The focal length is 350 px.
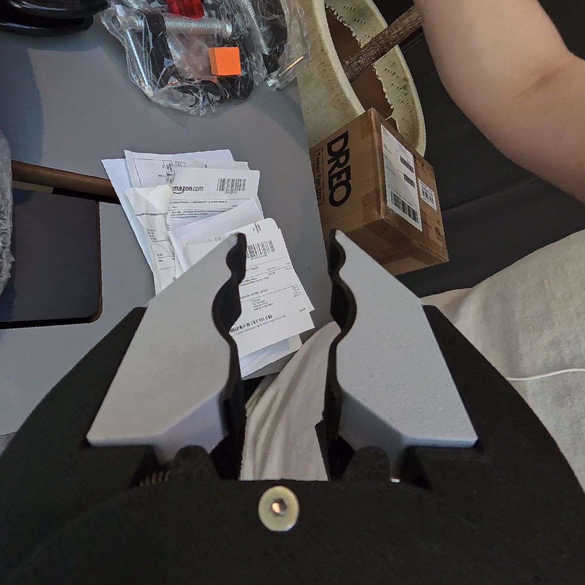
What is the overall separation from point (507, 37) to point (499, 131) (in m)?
0.09

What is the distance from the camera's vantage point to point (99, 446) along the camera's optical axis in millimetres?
64

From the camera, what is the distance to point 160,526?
0.168ft

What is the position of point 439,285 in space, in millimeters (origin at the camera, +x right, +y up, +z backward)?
(794, 48, -1893)

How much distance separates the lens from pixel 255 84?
41.7 cm

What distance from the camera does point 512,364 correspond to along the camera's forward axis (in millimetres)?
217

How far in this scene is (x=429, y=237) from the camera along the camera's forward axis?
0.56 meters

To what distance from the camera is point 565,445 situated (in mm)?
182

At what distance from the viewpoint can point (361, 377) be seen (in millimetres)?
76

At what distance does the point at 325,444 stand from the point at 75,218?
253mm

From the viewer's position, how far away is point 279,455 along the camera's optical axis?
297 mm

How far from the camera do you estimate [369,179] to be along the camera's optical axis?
0.50 meters

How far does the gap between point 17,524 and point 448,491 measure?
0.217 feet

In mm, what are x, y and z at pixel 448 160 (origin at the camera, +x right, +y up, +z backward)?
(844, 722, -1834)

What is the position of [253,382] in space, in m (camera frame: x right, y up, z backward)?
(-0.038, -0.087, -0.351)
